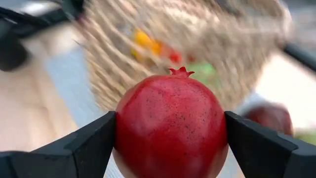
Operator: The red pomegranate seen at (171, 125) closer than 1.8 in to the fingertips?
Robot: yes
